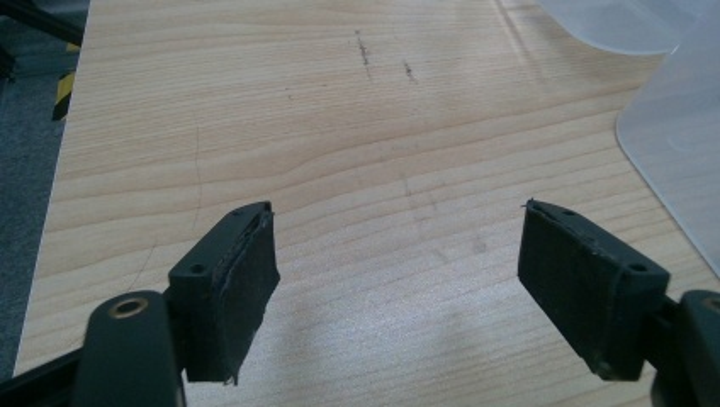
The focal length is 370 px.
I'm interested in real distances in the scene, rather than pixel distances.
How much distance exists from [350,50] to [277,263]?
126 millimetres

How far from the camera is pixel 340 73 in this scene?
0.192 m

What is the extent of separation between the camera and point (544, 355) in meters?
0.125

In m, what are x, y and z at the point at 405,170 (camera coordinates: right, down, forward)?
(0.020, -0.015, 0.162)

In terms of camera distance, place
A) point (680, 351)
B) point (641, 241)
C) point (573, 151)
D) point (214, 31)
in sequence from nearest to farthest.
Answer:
1. point (680, 351)
2. point (641, 241)
3. point (573, 151)
4. point (214, 31)

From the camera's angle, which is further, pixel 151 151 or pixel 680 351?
pixel 151 151

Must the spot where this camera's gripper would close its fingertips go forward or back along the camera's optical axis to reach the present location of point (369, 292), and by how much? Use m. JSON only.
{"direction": "forward", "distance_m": 0.022}

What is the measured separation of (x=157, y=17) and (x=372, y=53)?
128 millimetres

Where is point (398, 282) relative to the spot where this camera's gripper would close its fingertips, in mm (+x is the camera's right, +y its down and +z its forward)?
(5, 22, 24)

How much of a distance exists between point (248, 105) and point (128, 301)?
0.438 feet

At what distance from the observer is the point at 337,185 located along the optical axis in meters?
0.158

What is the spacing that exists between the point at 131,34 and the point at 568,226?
0.235 meters

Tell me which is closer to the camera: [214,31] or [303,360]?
[303,360]

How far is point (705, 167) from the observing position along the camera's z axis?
144 mm

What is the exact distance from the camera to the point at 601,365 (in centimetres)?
7.3

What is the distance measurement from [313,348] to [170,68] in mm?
161

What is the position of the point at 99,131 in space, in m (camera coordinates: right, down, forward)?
(-0.121, -0.034, 0.170)

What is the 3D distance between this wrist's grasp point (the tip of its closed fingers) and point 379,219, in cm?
3.7

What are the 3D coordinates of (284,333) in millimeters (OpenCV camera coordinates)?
(-26, 45, 128)

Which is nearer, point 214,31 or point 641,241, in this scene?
point 641,241

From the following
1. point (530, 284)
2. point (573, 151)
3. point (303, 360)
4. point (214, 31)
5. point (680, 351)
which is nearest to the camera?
point (680, 351)

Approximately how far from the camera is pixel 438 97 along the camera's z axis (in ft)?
0.606

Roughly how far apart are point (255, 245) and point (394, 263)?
0.069m

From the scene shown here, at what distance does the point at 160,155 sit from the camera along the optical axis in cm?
16.4

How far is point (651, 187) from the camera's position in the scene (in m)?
0.159

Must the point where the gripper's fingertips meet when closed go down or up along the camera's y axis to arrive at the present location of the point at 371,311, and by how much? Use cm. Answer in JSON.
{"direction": "down", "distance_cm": 3.1}

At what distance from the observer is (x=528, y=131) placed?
17.4cm
